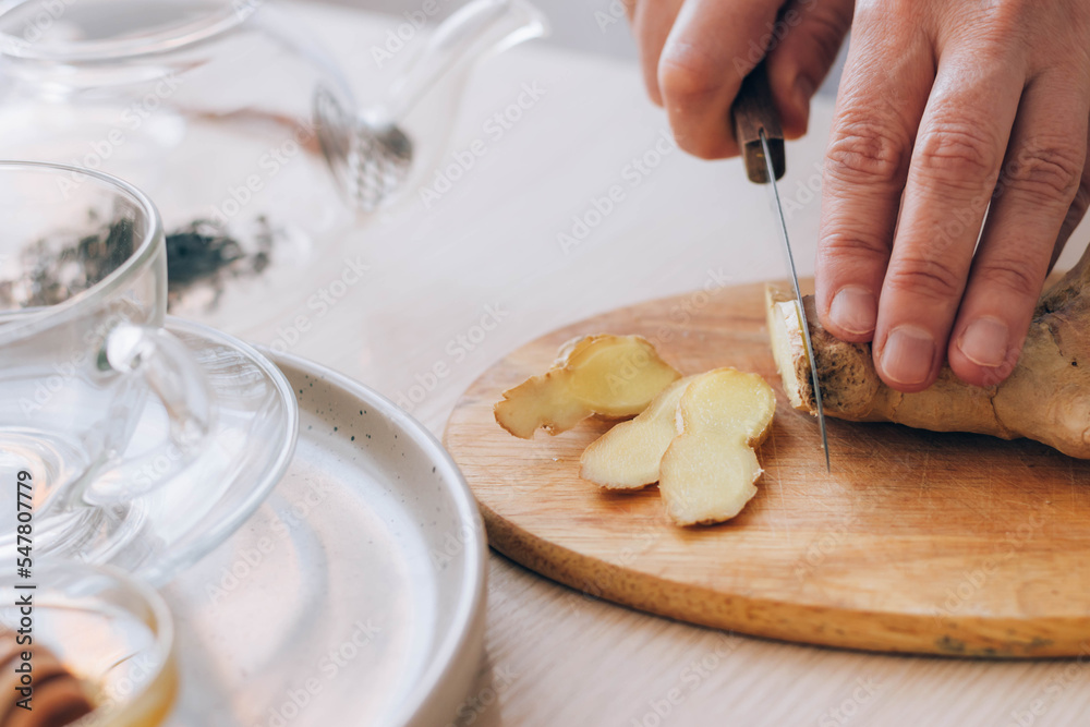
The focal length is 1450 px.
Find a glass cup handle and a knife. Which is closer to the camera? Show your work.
Glass cup handle: pixel (173, 398), depth ~ 31.8 cm
Knife: pixel (766, 172), depth ~ 44.0 cm
Compare the depths: 31.8 < 44.0
Closer to the camera: glass cup handle
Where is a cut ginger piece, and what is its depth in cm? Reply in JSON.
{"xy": [588, 385], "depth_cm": 39.8}
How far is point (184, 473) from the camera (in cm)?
32.7
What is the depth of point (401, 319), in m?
0.480
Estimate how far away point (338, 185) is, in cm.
49.4
